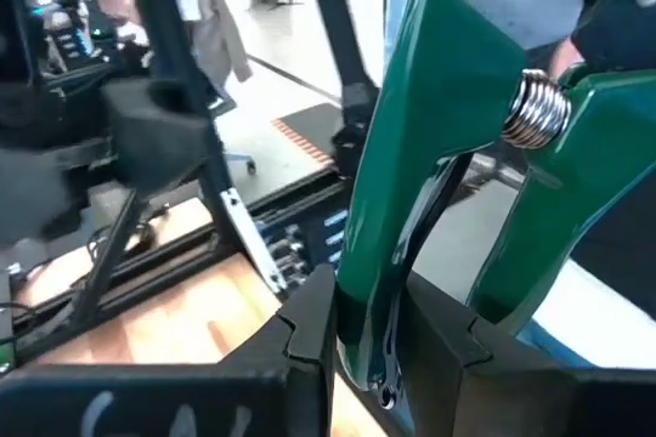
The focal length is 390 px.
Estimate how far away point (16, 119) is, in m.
0.180
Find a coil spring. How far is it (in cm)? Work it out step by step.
Pixel: (538, 108)
Edge pixels: (527, 148), (551, 78)
Size in the image = √((551 − 527)² + (148 − 78)²) = 74 px
Actual size ≈ 1.3 cm
Distance from the camera = focal length × actual size / size in the image = 390 × 1.3 / 74 = 6.9 cm
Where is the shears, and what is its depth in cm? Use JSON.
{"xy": [363, 318], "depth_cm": 8.8}
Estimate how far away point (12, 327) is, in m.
0.489
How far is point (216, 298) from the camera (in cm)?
53.7
